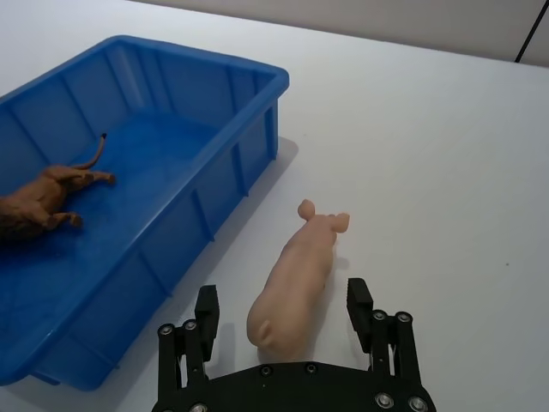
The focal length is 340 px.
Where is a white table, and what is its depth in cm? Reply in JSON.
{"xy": [429, 130], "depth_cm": 31.0}
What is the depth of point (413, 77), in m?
0.368
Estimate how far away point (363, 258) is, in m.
0.227
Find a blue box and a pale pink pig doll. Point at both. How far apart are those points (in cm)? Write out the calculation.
Blue box: pixel (198, 61), depth ≈ 27.3 cm
Pale pink pig doll: pixel (296, 283), depth ≈ 16.4 cm
Difference across the image ≈ 17.1 cm
Depth difference = 27.3 - 16.4 = 10.9 cm
Total distance = √(difference across the image² + depth difference²) = √(17.1² + 10.9²) = 20.3 cm
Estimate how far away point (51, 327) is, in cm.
13.2
